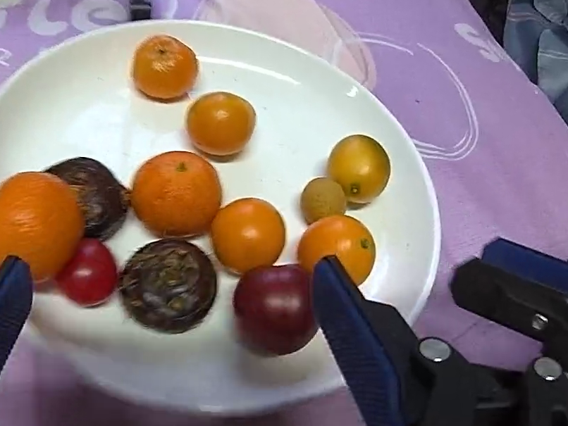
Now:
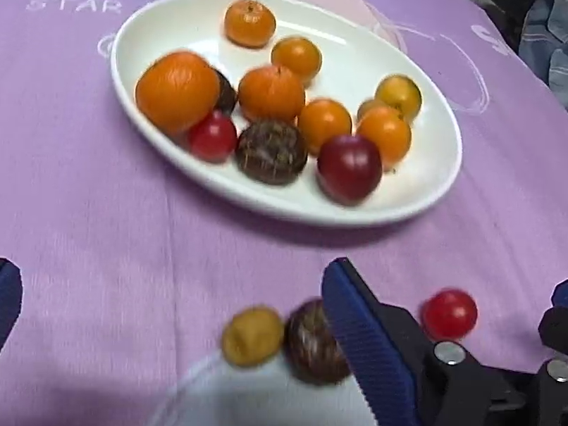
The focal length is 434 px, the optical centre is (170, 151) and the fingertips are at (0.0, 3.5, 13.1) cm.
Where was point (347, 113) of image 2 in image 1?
[279, 217]
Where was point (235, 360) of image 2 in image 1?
out of view
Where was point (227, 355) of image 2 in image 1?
out of view
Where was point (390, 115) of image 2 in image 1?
[344, 226]
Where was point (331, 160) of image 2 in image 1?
[250, 303]
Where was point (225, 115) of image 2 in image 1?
[101, 244]
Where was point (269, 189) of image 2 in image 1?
[166, 336]
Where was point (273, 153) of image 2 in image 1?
[166, 298]
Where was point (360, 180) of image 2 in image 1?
[289, 333]
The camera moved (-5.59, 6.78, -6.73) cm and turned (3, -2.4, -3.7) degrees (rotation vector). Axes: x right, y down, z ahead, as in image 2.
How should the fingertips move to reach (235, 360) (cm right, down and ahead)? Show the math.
Match in image 1: out of view, so can't triangulate
Depth by eye ~ 16.7 cm
Right of the camera ~ 2.8 cm
Down from the camera ~ 8.9 cm
Offset = (right, down, depth) - fingertips = (2.8, 8.9, 16.7) - (0.0, 3.5, 13.1) = (2.8, 5.4, 3.6) cm
Would closing now pinch that exact spot? no
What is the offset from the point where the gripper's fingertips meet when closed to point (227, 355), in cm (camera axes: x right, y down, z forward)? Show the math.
Match in image 1: out of view, so can't triangulate
Depth by eye ~ 17.0 cm
Right of the camera ~ 2.5 cm
Down from the camera ~ 8.7 cm
Offset = (right, down, depth) - fingertips = (2.5, 8.7, 17.0) - (0.0, 3.5, 13.1) = (2.5, 5.2, 3.9) cm
Would closing now pinch that exact spot? no
